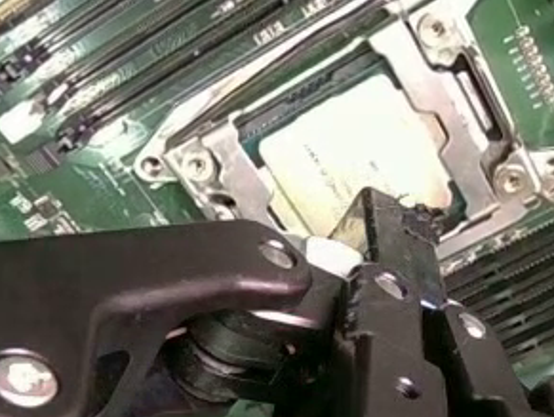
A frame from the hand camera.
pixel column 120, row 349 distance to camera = 94 millimeters
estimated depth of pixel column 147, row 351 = 100 millimeters
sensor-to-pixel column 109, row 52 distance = 192 millimeters
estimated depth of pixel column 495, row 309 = 221 millimeters
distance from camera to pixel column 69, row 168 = 209 millimeters
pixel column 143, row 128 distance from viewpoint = 203 millimeters
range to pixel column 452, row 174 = 197 millimeters
